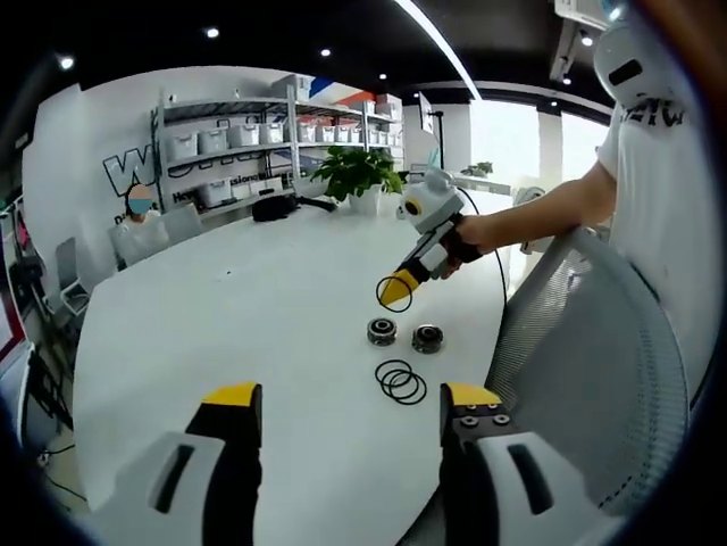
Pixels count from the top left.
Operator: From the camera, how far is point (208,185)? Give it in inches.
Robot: It's 73.4 in away.
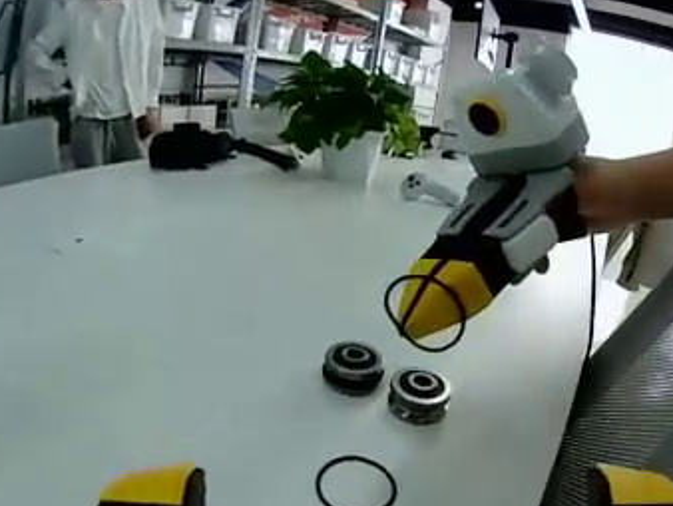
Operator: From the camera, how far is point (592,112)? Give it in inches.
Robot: It's 176.8 in away.
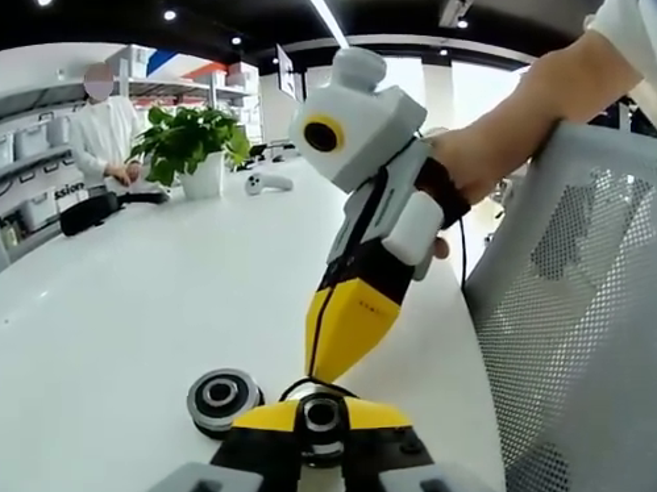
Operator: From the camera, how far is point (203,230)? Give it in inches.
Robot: It's 18.0 in away.
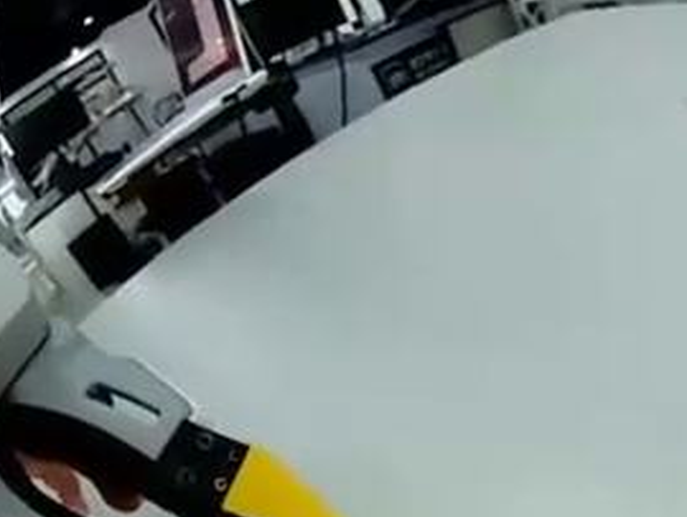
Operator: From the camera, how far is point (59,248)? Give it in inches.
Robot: It's 120.7 in away.
